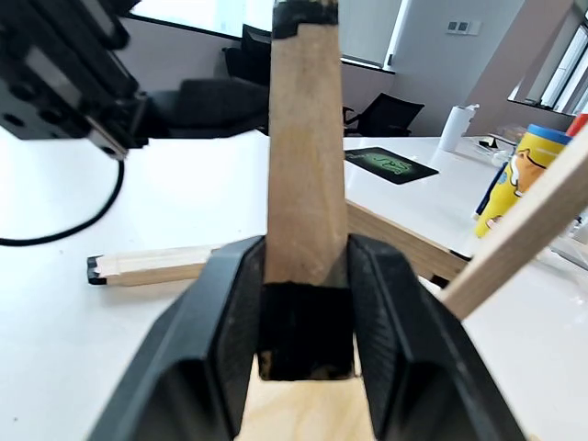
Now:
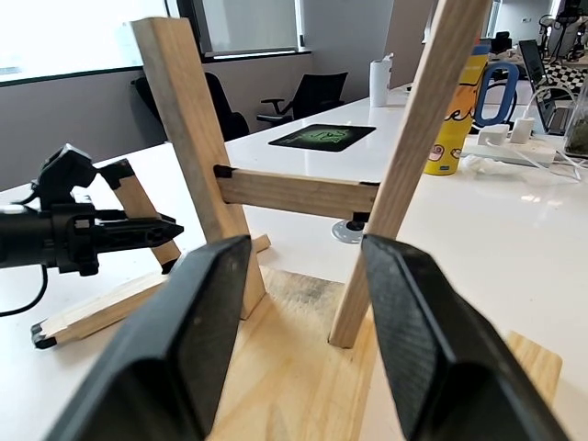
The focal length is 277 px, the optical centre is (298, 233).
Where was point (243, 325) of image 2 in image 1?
hidden
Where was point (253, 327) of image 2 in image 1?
hidden
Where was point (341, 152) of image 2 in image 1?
[398, 186]
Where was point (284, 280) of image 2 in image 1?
hidden
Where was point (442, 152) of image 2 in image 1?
hidden
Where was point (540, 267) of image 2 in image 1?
[569, 376]
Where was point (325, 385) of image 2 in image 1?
[351, 417]
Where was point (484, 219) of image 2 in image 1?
[528, 306]
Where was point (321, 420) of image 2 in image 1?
out of view
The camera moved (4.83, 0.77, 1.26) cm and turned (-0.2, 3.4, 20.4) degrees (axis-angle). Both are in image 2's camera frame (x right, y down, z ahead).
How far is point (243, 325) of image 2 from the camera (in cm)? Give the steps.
Match in image 1: hidden, so can't triangulate
Estimated depth: about 22.6 cm
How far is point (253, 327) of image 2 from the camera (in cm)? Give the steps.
Match in image 1: hidden, so can't triangulate
Estimated depth: about 22.4 cm
